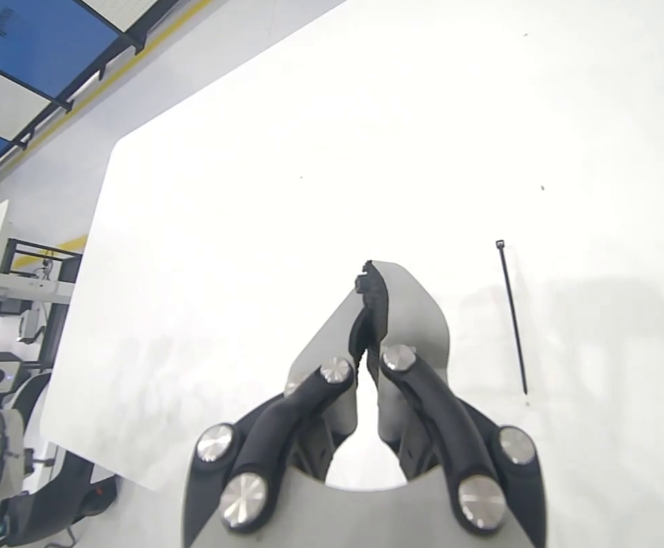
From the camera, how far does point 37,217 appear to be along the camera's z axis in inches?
129.89

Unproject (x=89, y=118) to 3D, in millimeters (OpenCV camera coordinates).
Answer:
(-2024, -1322, 3016)

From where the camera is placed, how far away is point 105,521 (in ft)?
5.405

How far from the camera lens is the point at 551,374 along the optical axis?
0.564ft

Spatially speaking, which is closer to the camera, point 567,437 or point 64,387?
point 567,437

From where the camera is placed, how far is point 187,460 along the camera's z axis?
359 mm

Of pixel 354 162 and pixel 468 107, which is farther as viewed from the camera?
pixel 354 162

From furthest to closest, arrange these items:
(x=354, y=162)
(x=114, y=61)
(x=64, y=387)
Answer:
(x=114, y=61) > (x=64, y=387) > (x=354, y=162)

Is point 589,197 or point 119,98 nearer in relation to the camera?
point 589,197

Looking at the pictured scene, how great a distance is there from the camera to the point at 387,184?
0.289 metres

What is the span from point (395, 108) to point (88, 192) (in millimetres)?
3136

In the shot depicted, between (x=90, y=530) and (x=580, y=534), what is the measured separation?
2.392 metres

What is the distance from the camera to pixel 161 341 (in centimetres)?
45.2

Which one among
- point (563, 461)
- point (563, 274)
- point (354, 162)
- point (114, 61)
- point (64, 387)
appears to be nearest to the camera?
point (563, 461)

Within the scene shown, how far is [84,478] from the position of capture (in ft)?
4.996

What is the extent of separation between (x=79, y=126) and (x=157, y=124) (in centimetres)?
328.0

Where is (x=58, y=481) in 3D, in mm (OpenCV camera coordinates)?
(-1175, 914, 1479)

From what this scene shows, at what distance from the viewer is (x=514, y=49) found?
0.793 feet

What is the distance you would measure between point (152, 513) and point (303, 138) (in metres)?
1.815

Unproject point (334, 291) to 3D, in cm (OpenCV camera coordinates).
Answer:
(0.8, 1.6, 29.6)

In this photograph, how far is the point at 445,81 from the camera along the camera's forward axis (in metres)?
0.275

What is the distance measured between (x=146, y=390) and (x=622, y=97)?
1.897 ft

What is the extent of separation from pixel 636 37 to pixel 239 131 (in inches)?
16.86
